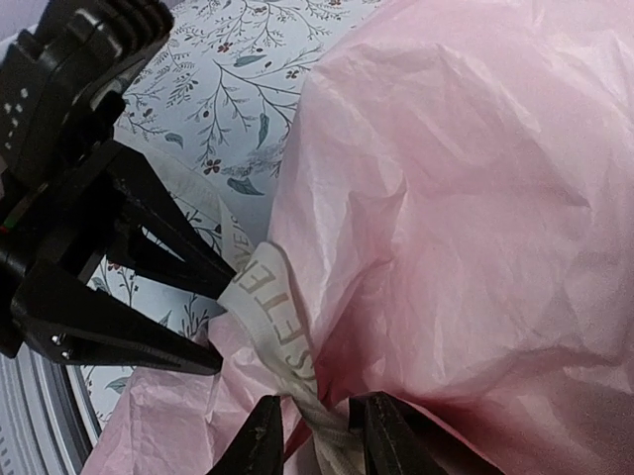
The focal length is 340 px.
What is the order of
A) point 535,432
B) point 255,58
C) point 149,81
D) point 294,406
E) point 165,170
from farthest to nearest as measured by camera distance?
point 149,81 > point 255,58 > point 165,170 > point 294,406 > point 535,432

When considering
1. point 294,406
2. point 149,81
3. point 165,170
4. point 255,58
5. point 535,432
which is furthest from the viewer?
point 149,81

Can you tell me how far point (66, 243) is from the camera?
0.331 ft

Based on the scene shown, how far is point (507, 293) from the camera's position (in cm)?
7.6

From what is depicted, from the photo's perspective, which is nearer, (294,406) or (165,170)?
(294,406)

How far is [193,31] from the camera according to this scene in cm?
34.6

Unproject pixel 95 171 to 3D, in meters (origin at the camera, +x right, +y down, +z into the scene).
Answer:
(-0.085, -0.024, 0.107)

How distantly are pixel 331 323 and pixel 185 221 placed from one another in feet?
0.247

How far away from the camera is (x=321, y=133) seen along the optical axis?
3.81 inches

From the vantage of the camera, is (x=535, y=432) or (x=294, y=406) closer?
(x=535, y=432)

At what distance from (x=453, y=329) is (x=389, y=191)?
43 millimetres

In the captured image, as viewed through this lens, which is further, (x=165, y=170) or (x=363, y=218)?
(x=165, y=170)

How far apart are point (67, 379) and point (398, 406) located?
25.4cm

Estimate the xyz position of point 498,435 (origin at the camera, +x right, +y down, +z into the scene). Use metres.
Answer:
(0.052, 0.058, 0.076)

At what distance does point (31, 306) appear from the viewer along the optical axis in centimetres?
7.3

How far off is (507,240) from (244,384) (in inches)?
3.55

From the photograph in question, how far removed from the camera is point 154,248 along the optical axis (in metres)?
0.155

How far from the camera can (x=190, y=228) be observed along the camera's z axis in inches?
5.23

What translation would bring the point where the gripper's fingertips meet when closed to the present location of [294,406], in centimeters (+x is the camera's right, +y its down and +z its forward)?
(-0.9, 0.0, 0.2)

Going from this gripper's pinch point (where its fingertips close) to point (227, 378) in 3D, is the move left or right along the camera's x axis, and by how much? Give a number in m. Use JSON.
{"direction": "left", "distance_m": 0.033}

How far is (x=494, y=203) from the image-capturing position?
0.265 feet

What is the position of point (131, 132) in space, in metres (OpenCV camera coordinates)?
(-0.182, -0.101, 0.283)

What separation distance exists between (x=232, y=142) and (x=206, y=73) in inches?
4.42

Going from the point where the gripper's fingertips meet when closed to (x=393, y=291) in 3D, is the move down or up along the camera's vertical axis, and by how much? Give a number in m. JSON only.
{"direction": "up", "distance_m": 0.035}

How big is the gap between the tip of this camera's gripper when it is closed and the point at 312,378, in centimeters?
1.0

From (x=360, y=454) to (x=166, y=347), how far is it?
7.4cm

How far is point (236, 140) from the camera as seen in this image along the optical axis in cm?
24.0
